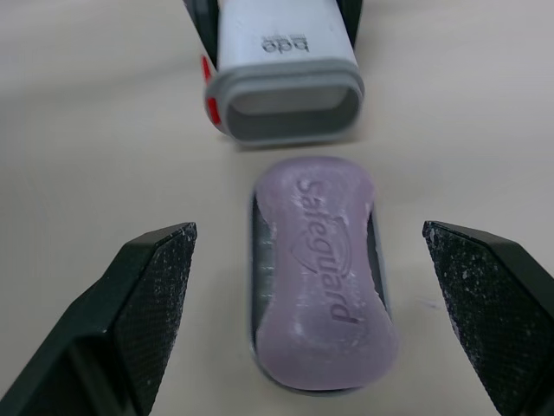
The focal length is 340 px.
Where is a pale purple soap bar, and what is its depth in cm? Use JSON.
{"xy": [325, 335], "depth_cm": 10.0}
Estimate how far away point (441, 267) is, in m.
0.093
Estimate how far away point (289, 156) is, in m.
0.170
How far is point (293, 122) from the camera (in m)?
0.163
